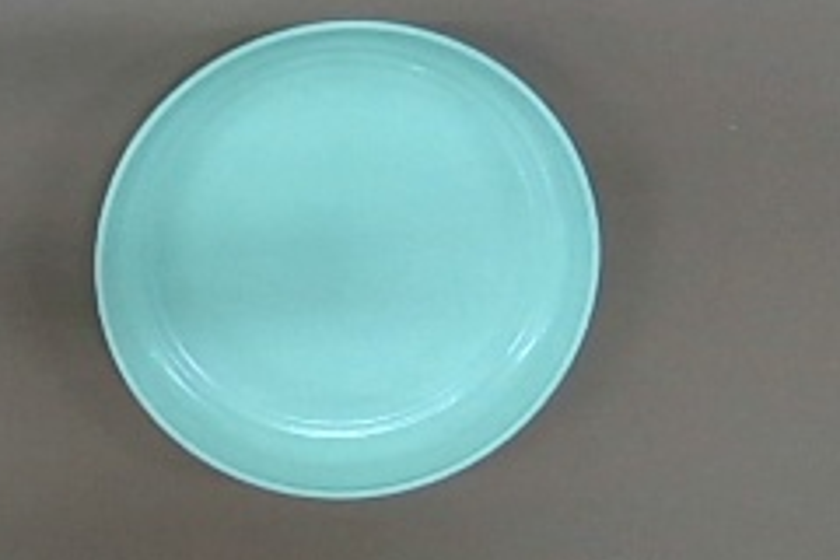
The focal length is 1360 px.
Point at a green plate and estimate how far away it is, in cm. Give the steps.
Location: (351, 218)
Edge pixels: (99, 259), (596, 259)
Span in pixels = 596 − 99 = 497 px
Real span ≈ 19.5 cm
Depth = focal length × real span ÷ span in pixels = 1360 × 19.5 ÷ 497 = 53.4 cm
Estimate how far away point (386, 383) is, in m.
0.56
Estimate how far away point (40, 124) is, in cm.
53.7
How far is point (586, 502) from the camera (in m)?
0.58
